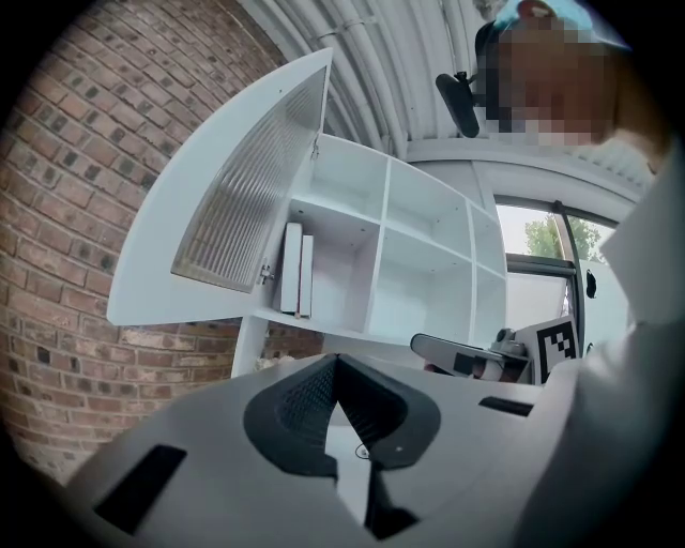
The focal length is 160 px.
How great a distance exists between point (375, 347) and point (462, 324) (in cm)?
56.4

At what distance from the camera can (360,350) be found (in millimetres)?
967

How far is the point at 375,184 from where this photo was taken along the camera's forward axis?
2.077ft

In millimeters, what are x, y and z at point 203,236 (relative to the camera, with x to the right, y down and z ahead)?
(-144, -39, 138)

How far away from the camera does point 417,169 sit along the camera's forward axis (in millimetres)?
547

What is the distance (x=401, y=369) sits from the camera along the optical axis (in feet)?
0.27

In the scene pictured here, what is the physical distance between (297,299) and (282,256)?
0.16 metres

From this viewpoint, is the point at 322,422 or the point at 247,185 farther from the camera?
the point at 247,185

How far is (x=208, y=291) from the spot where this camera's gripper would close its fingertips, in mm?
181

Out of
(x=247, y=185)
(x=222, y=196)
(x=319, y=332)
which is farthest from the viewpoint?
(x=319, y=332)

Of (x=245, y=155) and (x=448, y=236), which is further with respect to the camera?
(x=448, y=236)

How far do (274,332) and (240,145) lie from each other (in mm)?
732

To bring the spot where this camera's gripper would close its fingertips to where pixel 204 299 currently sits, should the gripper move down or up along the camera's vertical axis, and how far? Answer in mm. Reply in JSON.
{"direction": "up", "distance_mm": 22}

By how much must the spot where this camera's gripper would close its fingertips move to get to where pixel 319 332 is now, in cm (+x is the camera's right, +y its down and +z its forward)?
(-15.0, 34.4, 92.8)

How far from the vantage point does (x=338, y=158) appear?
0.57 m

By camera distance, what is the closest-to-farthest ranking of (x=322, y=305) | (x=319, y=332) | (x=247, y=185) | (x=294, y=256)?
(x=247, y=185), (x=294, y=256), (x=322, y=305), (x=319, y=332)

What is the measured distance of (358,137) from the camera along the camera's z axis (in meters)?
0.98

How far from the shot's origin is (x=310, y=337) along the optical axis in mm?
959

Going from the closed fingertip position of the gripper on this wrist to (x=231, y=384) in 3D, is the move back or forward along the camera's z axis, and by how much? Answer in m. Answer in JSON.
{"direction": "back", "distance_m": 0.051}

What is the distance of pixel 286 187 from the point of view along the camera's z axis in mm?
346

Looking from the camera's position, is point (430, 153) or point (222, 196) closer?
point (222, 196)

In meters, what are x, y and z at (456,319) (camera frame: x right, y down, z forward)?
(0.437, 0.176, 0.521)

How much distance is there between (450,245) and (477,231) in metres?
0.29

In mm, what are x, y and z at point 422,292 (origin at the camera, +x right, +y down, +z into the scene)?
(378, 92, 700)

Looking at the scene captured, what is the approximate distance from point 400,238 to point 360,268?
0.17m

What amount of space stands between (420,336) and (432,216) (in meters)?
0.79

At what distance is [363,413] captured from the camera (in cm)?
7.4
